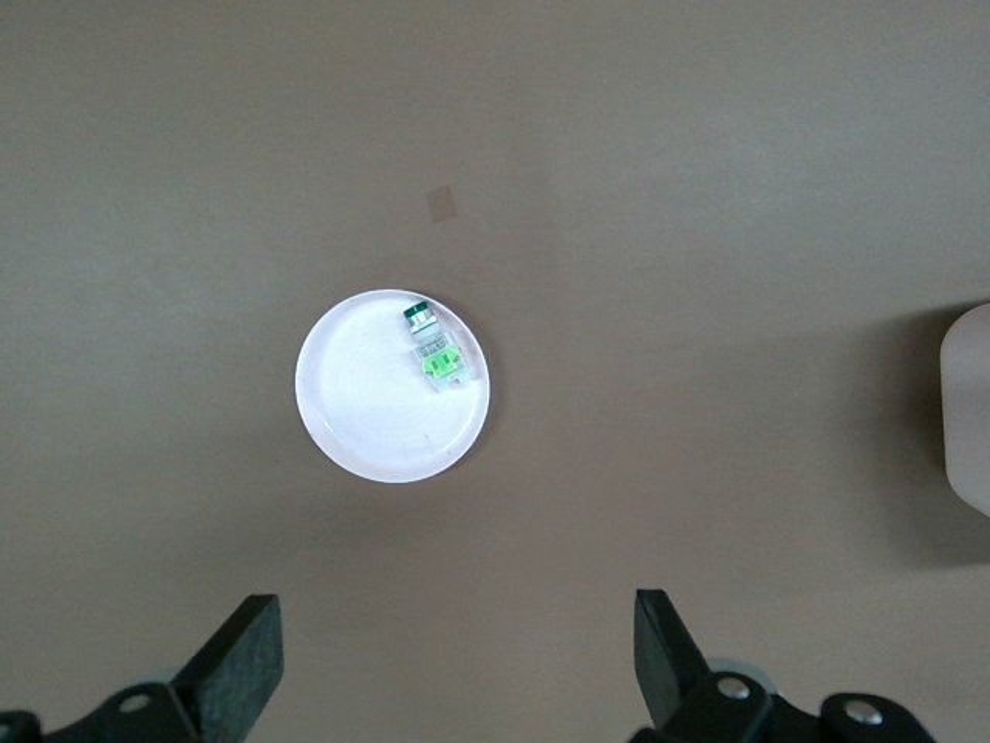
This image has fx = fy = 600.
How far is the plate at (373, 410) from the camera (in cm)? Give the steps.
Physical span ~ 18.4 cm
Opposite edges: (323, 316), (461, 454)
Apparent span = sqrt((461 - 323)**2 + (454 - 316)**2) = 195 px
Depth = focal length * physical span / apparent span = 600 * 18.4 / 195 = 56.6 cm
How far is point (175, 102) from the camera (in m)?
0.551
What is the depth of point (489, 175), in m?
0.549
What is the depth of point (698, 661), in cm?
11.6
